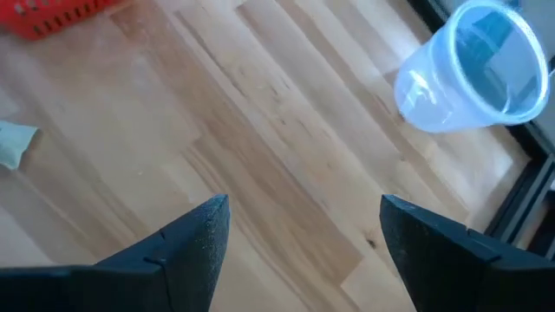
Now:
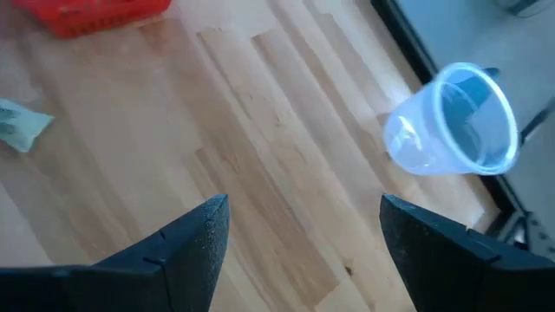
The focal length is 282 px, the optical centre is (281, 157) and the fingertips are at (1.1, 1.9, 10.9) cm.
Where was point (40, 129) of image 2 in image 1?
[26, 143]
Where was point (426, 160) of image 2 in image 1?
[443, 117]
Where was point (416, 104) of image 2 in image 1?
[427, 54]
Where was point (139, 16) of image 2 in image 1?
[107, 2]
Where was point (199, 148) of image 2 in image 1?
[196, 138]
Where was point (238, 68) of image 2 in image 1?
[225, 44]
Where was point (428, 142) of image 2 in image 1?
[444, 95]
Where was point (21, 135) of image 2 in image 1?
[7, 151]
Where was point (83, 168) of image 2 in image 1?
[78, 176]
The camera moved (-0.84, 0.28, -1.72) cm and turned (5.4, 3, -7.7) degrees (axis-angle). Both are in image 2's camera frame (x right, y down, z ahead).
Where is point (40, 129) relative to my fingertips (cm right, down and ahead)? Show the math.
Same point in image 1: (26, 143)
Lens distortion: small
Corrected for the turn = (26, 143) rotated by (-5.4, -3, 7.7) degrees = (2, 133)
Shift in x = 2 - 40 = -38 px
Pixels from centre = 2 - 281 = -279 px
Depth = (focal length * move right - pixels from centre * move ahead) / shift = (282 * (-0.84) - (-279) * (-1.72)) / (-38) = (-236.88 - 479.88) / (-38) = -716.76 / (-38) = 18.9 cm
Right of the camera ~ -16.5 cm
Down from the camera ~ -1.9 cm
Offset = (right, down, depth) - fingertips = (-16.5, -1.9, 18.9) - (1.1, 1.9, 10.9) = (-17.6, -3.8, 8.0) cm
If I closed now, would that point be between the fingertips? no
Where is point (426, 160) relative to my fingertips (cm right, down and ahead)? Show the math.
Same point in image 1: (443, 117)
Lens distortion: small
Corrected for the turn = (443, 117) rotated by (-5.4, -3, 7.7) degrees = (425, 165)
Shift in y = 165 - 160 = 5 px, too small to triangulate
Depth ~ 26.7 cm
Right of the camera = (x - centre x) * depth / focal length = (426 - 281) * 26.7 / 282 = 13.7 cm
Down from the camera = (y - centre y) * depth / focal length = (160 - 157) * 26.7 / 282 = 0.3 cm
Offset = (right, down, depth) - fingertips = (13.7, 0.3, 26.7) - (1.1, 1.9, 10.9) = (12.6, -1.6, 15.8) cm
If I closed now, would that point be between the fingertips? no
